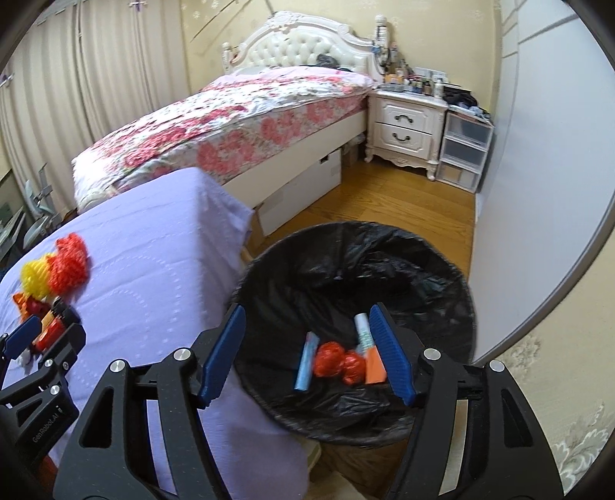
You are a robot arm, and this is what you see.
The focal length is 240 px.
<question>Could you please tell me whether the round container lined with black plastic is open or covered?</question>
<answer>It is open at the top.</answer>
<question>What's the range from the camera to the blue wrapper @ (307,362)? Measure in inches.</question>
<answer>11.0 in</answer>
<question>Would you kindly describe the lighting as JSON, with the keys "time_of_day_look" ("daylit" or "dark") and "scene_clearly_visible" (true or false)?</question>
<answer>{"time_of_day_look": "daylit", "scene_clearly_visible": true}</answer>
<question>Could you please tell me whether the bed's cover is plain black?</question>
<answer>No, the bed's cover has a red and pink floral pattern on a white background.</answer>
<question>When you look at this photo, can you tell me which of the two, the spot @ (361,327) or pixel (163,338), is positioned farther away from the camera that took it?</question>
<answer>The spot @ (361,327)</answer>
